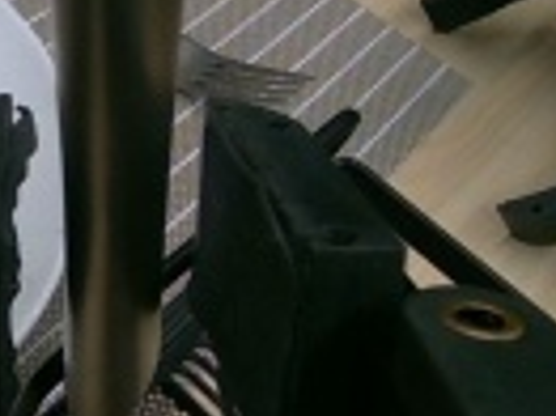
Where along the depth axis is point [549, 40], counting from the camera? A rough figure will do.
40 centimeters
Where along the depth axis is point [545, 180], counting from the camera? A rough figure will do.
36 centimeters
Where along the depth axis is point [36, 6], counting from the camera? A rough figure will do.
32 centimeters
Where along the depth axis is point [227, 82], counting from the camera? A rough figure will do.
33 centimeters
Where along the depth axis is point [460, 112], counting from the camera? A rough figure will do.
37 centimeters
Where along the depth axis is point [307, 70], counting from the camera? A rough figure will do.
35 centimeters
